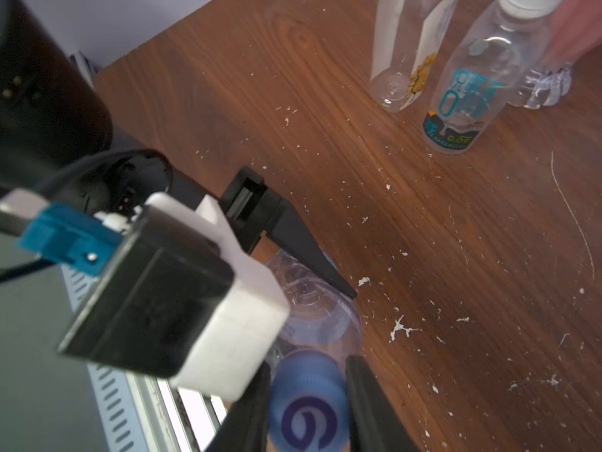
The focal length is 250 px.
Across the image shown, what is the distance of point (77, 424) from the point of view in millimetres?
274

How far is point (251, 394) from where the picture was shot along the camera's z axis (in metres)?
0.068

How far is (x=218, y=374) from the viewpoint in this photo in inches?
2.55

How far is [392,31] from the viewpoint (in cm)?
25.9

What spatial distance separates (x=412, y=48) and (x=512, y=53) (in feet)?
0.285

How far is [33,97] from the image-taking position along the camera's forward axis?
0.267 feet

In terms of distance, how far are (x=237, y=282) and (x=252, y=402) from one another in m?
0.029

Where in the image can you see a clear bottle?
[318,313]

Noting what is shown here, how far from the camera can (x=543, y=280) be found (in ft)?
0.919

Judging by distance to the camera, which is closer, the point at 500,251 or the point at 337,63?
the point at 500,251

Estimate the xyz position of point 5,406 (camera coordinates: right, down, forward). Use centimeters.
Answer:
(-34.3, 19.5, 28.6)

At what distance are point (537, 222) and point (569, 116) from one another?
157mm

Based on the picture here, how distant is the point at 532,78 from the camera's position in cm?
31.2

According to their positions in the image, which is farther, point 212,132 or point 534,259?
point 212,132

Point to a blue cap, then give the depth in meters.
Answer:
[308, 409], 0.072 meters

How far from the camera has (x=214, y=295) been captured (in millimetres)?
62

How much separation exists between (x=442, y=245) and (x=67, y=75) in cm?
33.6

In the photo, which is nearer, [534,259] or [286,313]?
[286,313]

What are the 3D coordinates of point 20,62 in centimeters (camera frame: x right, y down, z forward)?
(-8.5, -4.6, 7.5)
